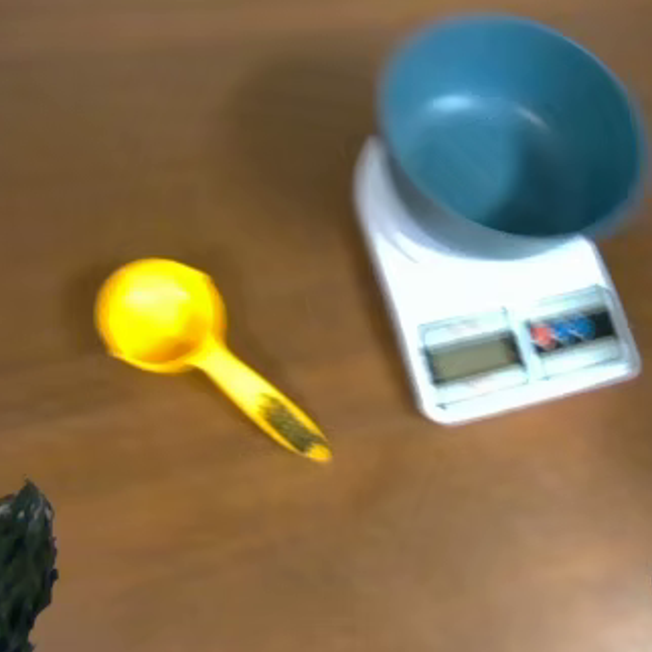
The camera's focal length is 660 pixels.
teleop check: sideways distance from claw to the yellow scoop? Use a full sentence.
Lining my fingers up with the yellow scoop takes a sideways move of 5.0 inches left.
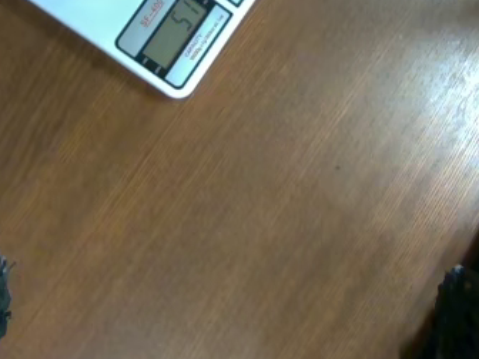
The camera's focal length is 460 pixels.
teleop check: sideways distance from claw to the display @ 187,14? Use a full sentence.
Lining my fingers up with the display @ 187,14 takes a sideways move of 1.2 inches left.
